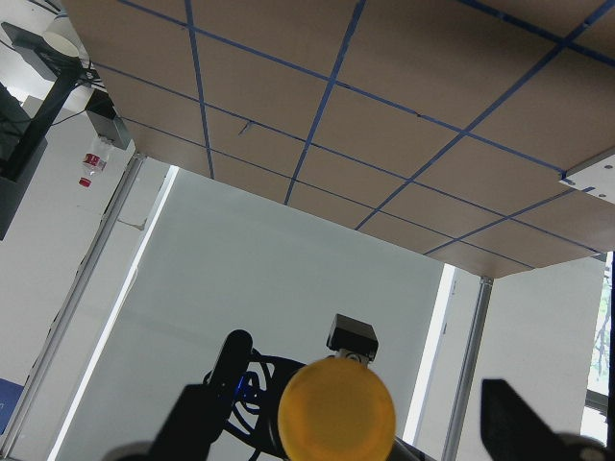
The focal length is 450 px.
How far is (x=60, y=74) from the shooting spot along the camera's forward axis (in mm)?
1104

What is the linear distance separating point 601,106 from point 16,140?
3.980 feet

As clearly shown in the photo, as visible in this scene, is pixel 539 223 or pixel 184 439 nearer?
pixel 184 439

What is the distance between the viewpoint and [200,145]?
1165 mm

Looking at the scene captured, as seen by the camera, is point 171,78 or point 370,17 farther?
point 171,78

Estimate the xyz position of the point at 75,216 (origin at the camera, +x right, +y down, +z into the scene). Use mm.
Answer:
(-1222, -73, 2331)

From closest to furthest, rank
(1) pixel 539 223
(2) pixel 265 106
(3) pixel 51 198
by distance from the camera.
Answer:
(2) pixel 265 106 < (1) pixel 539 223 < (3) pixel 51 198

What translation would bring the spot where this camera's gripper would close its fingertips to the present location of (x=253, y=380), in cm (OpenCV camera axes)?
(-5.8, 6.5, 20.5)

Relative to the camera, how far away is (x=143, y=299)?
7.627ft

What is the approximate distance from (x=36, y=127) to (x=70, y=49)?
295 mm

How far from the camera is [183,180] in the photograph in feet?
8.073

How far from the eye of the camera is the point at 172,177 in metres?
2.441

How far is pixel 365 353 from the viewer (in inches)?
10.42

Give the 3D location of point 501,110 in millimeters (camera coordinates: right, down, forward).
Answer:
(288, -180, 670)

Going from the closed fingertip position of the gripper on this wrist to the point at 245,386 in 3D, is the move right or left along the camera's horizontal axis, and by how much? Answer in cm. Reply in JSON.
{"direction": "left", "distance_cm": 6.3}

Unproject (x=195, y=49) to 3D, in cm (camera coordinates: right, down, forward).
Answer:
(-19.5, -31.0, 76.5)

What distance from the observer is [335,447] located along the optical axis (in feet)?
0.461

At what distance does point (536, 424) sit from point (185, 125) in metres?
1.068

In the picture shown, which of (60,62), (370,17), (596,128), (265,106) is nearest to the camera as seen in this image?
(370,17)

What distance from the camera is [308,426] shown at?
0.145 metres

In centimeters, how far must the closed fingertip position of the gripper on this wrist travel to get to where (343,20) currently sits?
55.5

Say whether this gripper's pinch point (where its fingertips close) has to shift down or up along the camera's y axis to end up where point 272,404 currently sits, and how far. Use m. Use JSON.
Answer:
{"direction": "down", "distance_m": 0.078}

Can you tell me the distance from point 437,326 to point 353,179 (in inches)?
65.17

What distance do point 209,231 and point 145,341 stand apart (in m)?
0.647

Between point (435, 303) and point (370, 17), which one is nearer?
point (370, 17)

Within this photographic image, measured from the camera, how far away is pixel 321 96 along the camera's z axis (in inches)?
30.87

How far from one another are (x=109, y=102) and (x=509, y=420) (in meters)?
1.290
